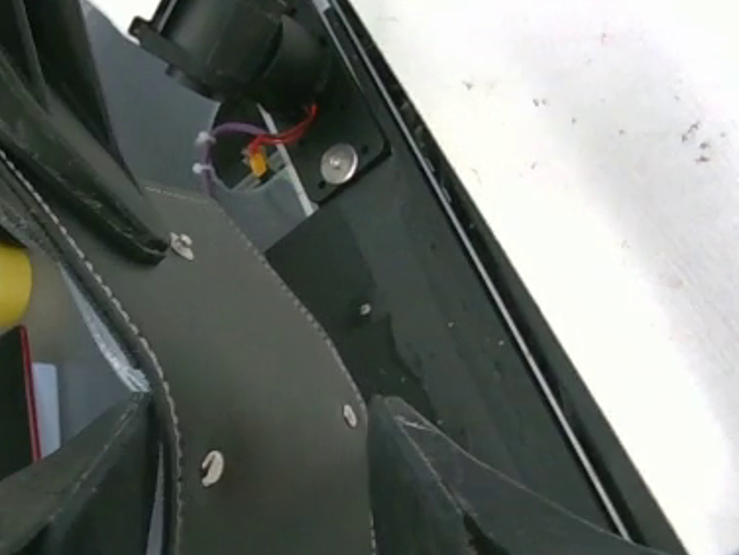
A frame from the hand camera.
What's the camera depth reading for point (346, 333) in cm? 53.2 centimetres
Would you say point (48, 418) or point (492, 243) is farther from the camera? point (48, 418)
By what amount is point (152, 288) deeper than point (401, 514) in cm? 4.2 centimetres
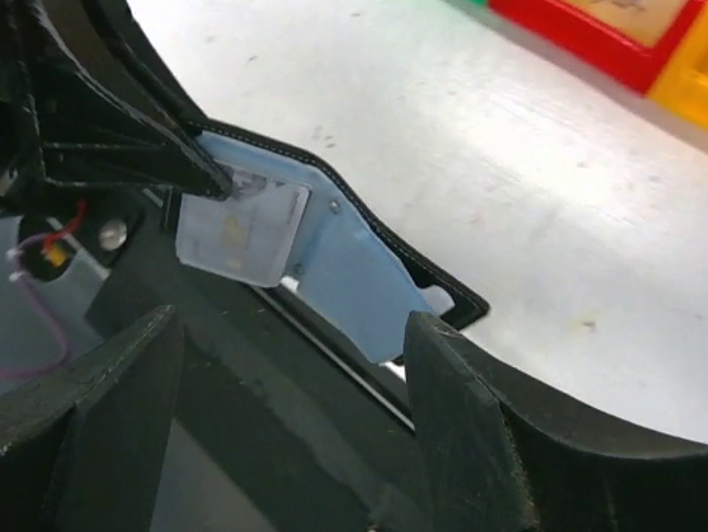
What's the camera depth reading for point (307, 61) in cm? 48.8 centimetres
Would you say point (326, 38) or point (126, 115) is farther from the camera? point (326, 38)
By what amount is point (509, 254) deeper than point (135, 514) in cm? 31.4 centimetres
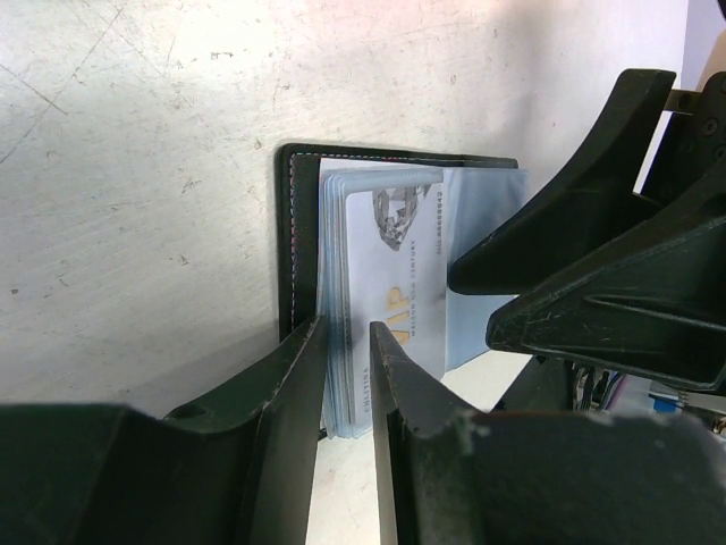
What's the camera depth reading for point (67, 161) in cm? 9.5 centimetres
Would you say point (629, 292) or point (146, 419) is farther from the camera? point (629, 292)
By what amount is point (452, 84) deeper than point (583, 464) in cm? 16.1 centimetres
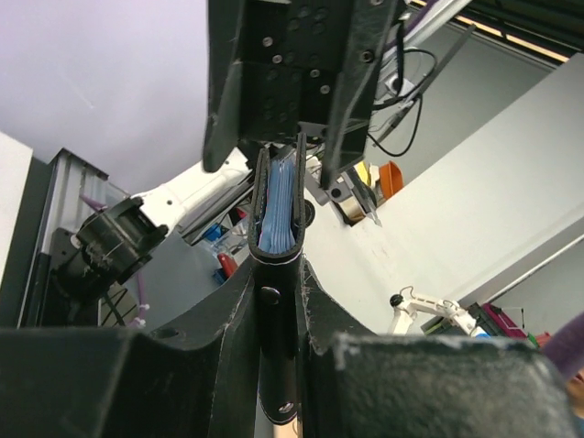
What's the camera depth reading for point (482, 248) in cm? 222.3 centimetres
Would you say point (192, 191) or point (509, 295) is farther from the camera? point (509, 295)
By what amount is point (476, 182) deeper than point (68, 261) in cm? 198.8 centimetres
